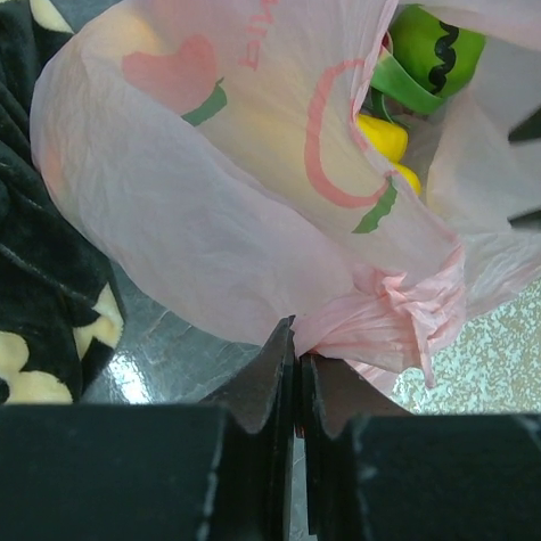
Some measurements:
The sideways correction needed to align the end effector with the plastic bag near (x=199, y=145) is 0.056 meters left.
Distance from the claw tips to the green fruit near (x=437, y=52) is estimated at 0.302 meters.
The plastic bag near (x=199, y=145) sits 0.250 meters from the camera.
